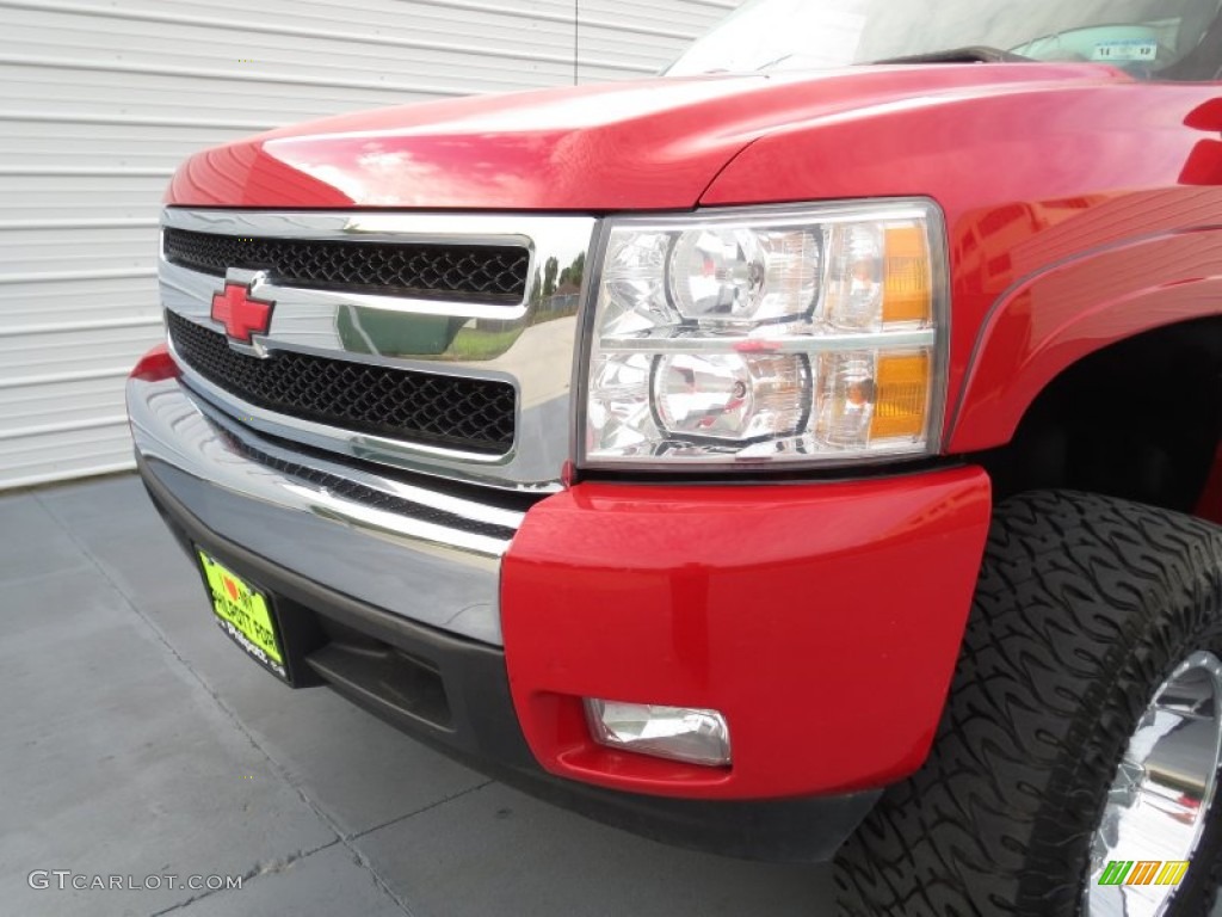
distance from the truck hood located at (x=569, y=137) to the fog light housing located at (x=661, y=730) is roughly 0.85 m
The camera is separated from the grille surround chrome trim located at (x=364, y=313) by 2.06 m.
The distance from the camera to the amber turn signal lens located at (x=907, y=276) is 1.76 m.
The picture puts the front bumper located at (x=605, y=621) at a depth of 1.76 m.
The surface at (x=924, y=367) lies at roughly 1.77 m from the camera.
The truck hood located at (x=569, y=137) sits 1.87 m from the camera.
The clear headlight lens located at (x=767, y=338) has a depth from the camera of 1.77 m.
